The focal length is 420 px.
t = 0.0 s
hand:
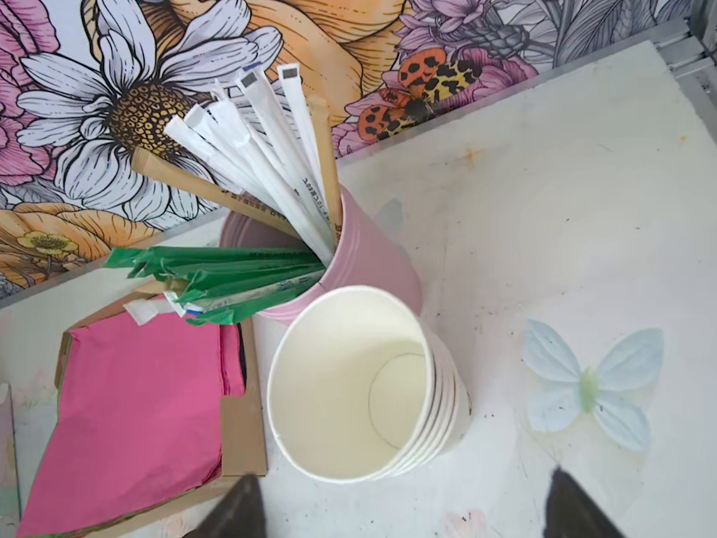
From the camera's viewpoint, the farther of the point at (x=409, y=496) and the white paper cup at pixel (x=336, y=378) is the point at (x=409, y=496).
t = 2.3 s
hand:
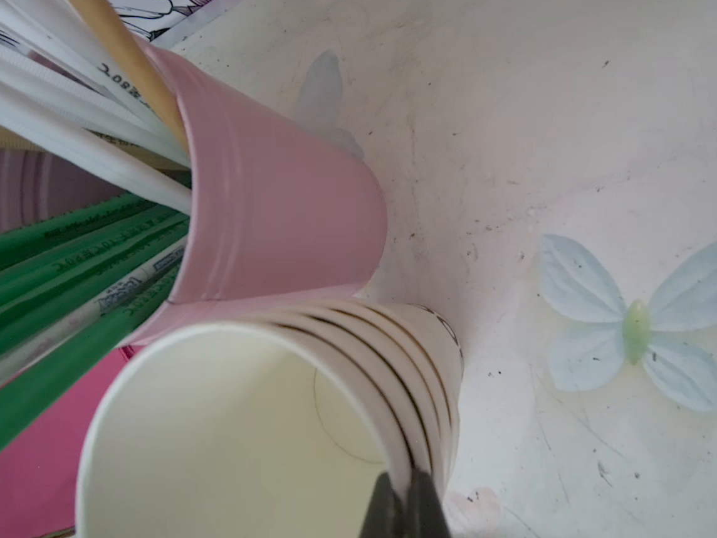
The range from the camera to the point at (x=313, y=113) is 30.3 cm.
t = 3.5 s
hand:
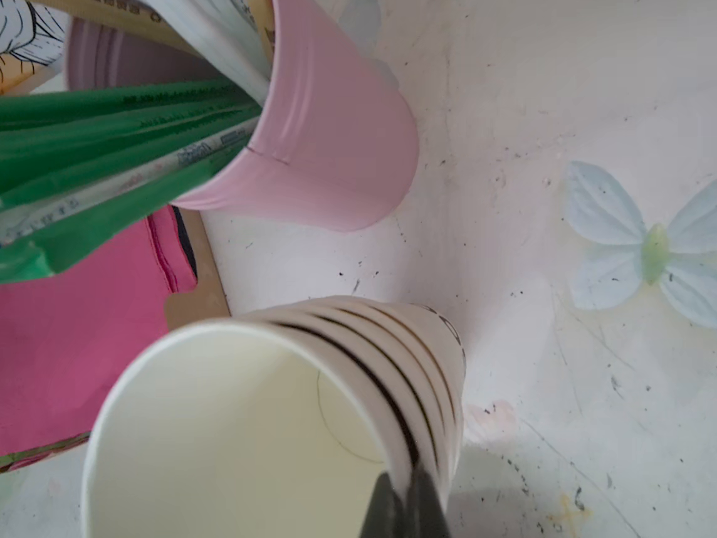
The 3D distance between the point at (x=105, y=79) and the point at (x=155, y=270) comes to 16.3 cm.
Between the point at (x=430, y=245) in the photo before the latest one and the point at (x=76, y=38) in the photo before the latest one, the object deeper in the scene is the point at (x=430, y=245) in the photo before the latest one.
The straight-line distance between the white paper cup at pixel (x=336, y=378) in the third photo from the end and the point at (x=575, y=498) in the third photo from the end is 20.9 cm.
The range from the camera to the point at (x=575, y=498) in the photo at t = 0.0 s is 7.7 cm.
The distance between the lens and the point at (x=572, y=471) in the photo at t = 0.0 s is 30.6 cm.
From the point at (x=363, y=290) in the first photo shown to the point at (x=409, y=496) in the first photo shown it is 20.9 cm.
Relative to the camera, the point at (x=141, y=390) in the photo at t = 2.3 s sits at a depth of 12.2 cm.
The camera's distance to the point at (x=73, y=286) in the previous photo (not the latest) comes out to 15.6 cm.
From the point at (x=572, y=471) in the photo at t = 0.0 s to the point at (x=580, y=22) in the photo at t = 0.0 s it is 40.0 cm.
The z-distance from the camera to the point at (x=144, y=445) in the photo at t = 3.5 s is 12.9 cm.
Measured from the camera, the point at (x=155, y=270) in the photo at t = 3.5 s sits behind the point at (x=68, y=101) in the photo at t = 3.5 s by 17.4 cm.
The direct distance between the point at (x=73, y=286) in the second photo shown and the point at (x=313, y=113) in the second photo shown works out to 19.4 cm.
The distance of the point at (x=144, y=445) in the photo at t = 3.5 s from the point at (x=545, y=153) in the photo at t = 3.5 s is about 24.5 cm.
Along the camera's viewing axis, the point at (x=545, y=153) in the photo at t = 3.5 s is 25.2 cm out.
